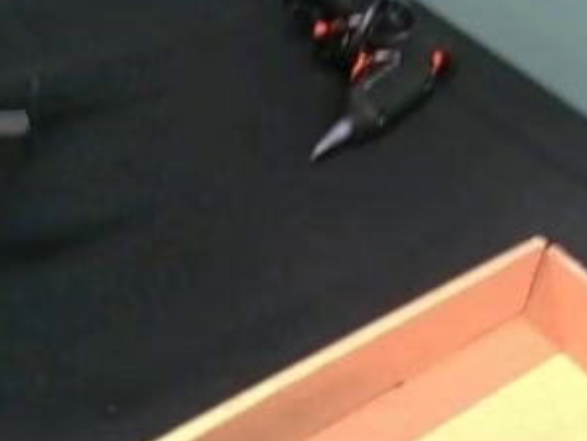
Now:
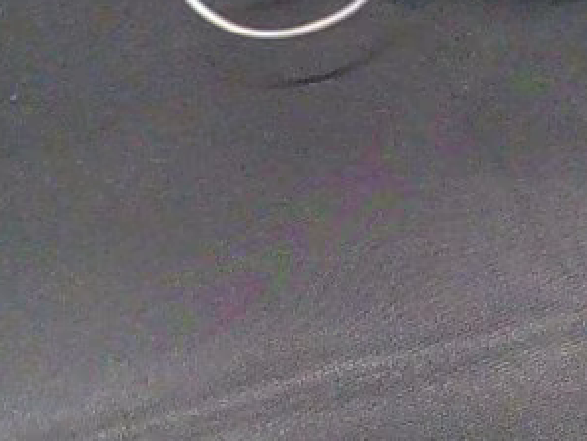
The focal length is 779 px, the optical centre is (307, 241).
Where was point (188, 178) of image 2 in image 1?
out of view
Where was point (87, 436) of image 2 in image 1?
out of view
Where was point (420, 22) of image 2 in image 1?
out of view
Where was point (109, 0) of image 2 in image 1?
out of view
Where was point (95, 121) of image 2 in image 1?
out of view
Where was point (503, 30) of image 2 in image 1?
out of view
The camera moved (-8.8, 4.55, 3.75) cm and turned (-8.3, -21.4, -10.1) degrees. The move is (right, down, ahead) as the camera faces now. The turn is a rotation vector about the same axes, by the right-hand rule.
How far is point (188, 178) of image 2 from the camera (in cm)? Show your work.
In image 1: out of view, so can't triangulate
Depth ~ 27.8 cm
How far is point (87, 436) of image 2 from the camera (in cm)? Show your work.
In image 1: out of view, so can't triangulate
Depth ~ 22.2 cm
